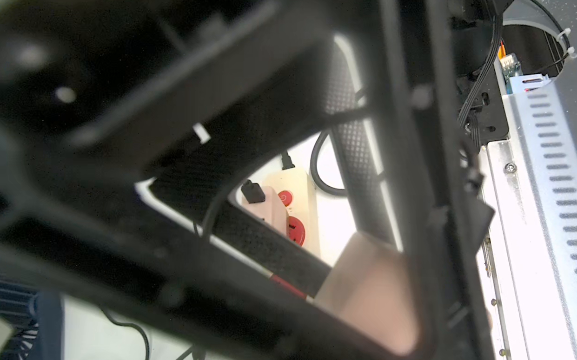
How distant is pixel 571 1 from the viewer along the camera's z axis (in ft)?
1.021

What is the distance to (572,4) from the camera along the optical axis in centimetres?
30.9

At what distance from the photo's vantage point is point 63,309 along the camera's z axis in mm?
364

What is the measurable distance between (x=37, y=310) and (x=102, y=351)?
74mm

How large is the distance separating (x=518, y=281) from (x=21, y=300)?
0.449 meters

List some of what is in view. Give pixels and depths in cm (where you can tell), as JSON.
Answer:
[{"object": "black plug", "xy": [254, 192]}, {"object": "black cord", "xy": [315, 172]}, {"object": "power strip", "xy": [308, 207], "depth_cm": 30.9}]

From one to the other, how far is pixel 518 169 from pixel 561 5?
21.2 centimetres

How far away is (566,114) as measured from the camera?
256 mm

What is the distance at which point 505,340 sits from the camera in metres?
0.199

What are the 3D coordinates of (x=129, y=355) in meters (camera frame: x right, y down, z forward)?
(-0.145, 0.155, 0.315)

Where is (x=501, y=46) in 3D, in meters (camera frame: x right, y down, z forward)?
(0.237, -0.140, 0.319)

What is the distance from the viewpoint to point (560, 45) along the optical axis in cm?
29.3

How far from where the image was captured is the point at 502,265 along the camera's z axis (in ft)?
0.727

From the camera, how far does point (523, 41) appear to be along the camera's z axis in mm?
313

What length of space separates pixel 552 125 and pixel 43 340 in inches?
20.32
